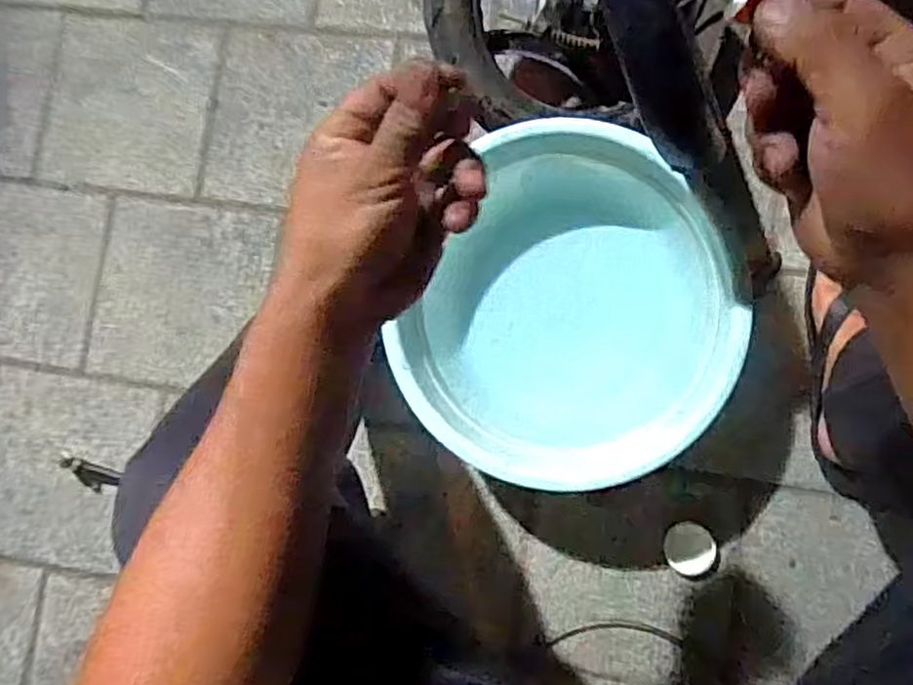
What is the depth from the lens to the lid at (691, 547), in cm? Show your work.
Edges: (691, 521), (691, 580)
Actual size parallel to the image plane ≈ 6.9 cm
Size in the image = 580 - 521 = 59 px
Focal length ≈ 700 px
Depth = focal length * actual size / size in the image = 700 * 6.9 / 59 = 81.9 cm
